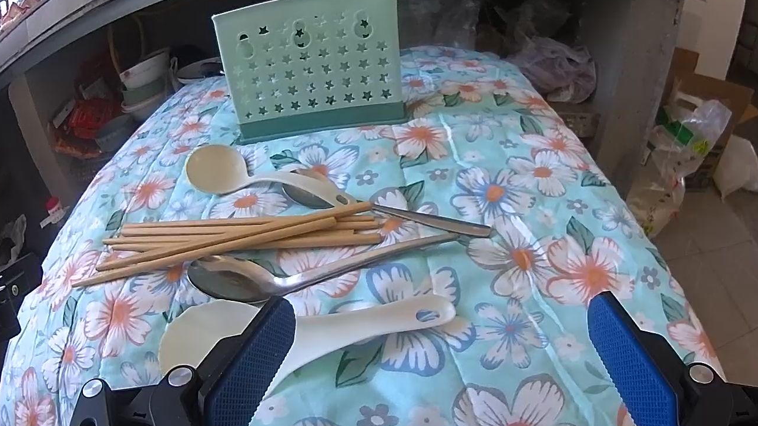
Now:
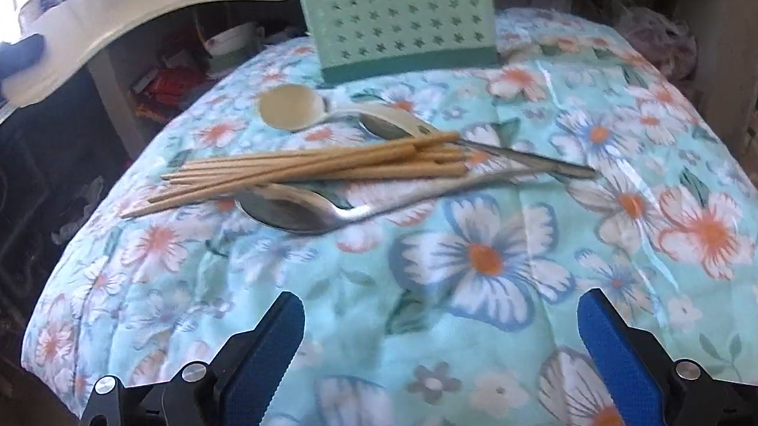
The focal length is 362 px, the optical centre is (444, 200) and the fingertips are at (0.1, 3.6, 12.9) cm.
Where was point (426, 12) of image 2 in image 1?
[338, 71]
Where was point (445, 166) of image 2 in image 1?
[362, 235]
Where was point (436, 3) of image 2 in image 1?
[348, 64]
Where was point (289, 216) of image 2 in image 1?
[234, 286]
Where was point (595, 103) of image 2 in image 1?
[493, 156]
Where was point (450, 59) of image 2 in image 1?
[360, 115]
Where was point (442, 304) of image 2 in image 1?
[375, 360]
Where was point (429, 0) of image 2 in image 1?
[341, 61]
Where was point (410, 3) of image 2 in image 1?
[323, 64]
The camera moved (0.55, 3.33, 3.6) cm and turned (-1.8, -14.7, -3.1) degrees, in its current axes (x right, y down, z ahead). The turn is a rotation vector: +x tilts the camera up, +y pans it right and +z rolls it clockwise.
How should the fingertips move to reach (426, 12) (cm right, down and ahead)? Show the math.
Same point in image 1: (338, 71)
Lens distortion: too large to triangulate
Depth ~ 29.3 cm
Right of the camera ~ -1.6 cm
Down from the camera ~ -16.9 cm
Offset = (right, down, depth) - fingertips = (-1.6, -16.9, 29.3) - (0.1, 3.6, 12.9) = (-1.7, -20.5, 16.4) cm
Between the fingers? no
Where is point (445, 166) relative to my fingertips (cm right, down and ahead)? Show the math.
Same point in image 1: (362, 235)
Lens distortion: small
Corrected for the turn = (362, 235) rotated by (1.8, 14.7, 3.1) degrees = (455, 221)
Shift in y = 221 - 166 = 55 px
Pixels from centre = 221 - 200 = 21 px
Depth = (focal length * move down - pixels from centre * move ahead) / shift = (362 * 3.33 - 21 * 3.6) / 55 = (1205.46 - 75.6) / 55 = 1129.86 / 55 = 20.5 cm
Right of the camera = (x - centre x) * depth / focal length = (445 - 444) * 20.5 / 362 = 0.1 cm
Down from the camera = (y - centre y) * depth / focal length = (166 - 200) * 20.5 / 362 = -1.9 cm
Offset = (right, down, depth) - fingertips = (0.1, -1.9, 20.5) - (0.1, 3.6, 12.9) = (0.0, -5.5, 7.6) cm
Between the fingers? no
